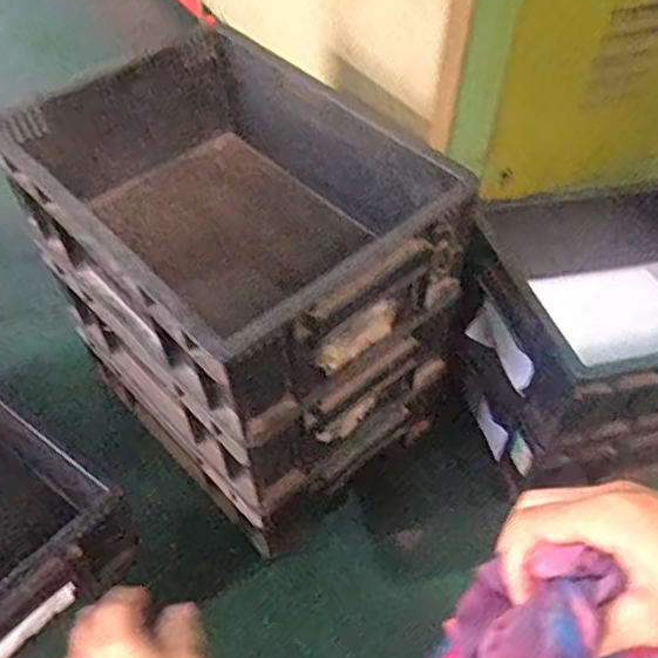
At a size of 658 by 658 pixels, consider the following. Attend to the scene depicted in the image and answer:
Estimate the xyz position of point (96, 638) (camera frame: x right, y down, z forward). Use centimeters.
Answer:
(-14.2, 19.0, 40.7)

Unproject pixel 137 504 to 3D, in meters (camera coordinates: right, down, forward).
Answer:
(-0.194, 0.179, 0.679)

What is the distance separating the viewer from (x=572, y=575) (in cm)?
28.4

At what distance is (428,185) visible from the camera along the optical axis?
530 mm

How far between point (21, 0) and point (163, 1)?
39.7 cm

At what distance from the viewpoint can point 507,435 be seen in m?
0.689

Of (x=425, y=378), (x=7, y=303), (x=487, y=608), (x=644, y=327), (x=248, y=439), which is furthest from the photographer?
(x=7, y=303)

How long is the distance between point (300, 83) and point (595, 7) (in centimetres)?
30.8

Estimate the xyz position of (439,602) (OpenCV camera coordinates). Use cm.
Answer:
(11.0, 27.3, 64.9)

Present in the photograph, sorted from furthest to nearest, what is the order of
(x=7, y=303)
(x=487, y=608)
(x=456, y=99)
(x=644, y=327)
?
(x=7, y=303) > (x=644, y=327) > (x=456, y=99) > (x=487, y=608)

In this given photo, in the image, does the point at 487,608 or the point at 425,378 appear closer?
the point at 487,608

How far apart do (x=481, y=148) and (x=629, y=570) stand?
1.486ft

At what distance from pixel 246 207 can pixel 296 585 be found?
1.229ft

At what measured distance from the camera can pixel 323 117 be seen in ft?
1.935

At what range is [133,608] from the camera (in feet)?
1.396

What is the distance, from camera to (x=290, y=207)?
0.664 meters

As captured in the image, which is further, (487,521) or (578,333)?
(578,333)

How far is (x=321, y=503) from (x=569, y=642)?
43.7cm

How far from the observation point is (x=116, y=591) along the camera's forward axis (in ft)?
1.491

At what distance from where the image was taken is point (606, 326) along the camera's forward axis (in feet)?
2.552

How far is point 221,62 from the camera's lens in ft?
2.168

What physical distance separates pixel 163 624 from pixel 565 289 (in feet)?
1.975
